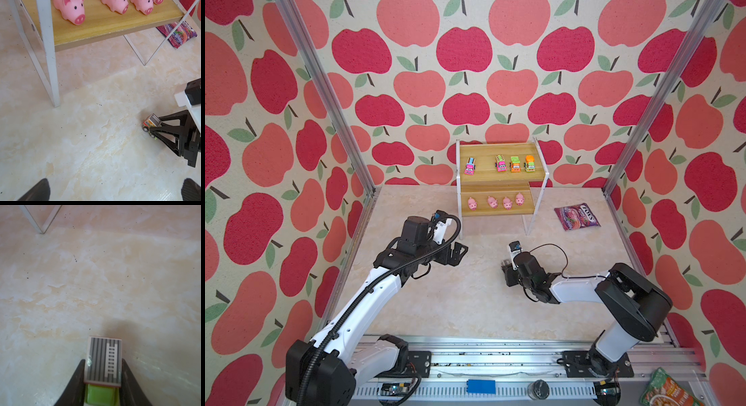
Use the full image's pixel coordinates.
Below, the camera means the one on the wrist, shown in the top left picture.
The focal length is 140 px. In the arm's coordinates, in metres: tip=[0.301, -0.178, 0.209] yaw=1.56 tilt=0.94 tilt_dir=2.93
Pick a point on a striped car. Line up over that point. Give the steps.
Striped car: at (153, 120)
Spot straight below the gripper: (87, 180)
Gap right in the image ~ 0.140 m
Gap up in the image ~ 0.119 m
Image right, in the arm's axes = (cos(yaw), sin(yaw)) = (cos(1.56), sin(1.56)) = (0.011, 1.000)
Image up, in the arm's axes = (-sin(yaw), cos(yaw)) = (-1.000, 0.011)
Move = gap right * image right + gap up * image up = 0.140 * (0.011, 1.000) + 0.119 * (-1.000, 0.011) = (-0.117, 0.141) m
New position = tip + move = (0.301, -0.178) + (-0.117, 0.141) = (0.184, -0.037) m
Distance to move = sqrt((-0.117)**2 + 0.141**2) = 0.183 m
Lined up already (within 0.02 m)? 0.183 >= 0.02, so no
